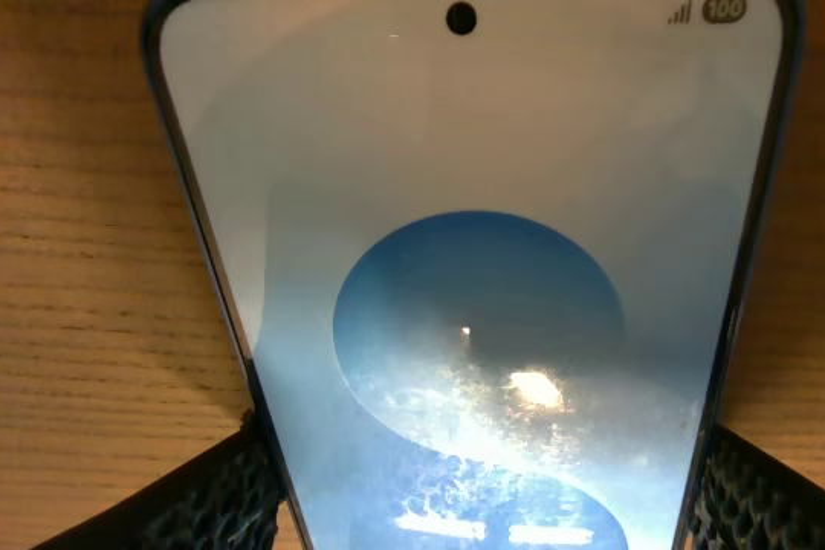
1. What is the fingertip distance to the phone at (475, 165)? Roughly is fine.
My estimate: 6 cm.
